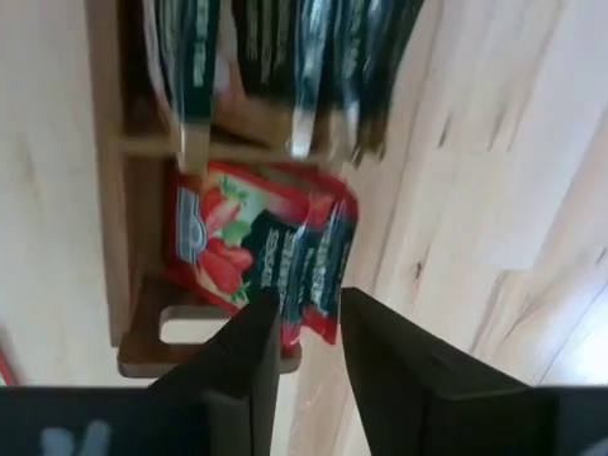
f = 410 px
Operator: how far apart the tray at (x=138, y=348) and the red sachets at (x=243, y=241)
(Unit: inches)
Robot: 2.2 inches
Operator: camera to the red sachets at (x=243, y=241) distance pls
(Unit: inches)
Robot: 5.8 inches
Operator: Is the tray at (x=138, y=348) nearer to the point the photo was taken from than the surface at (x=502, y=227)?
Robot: yep
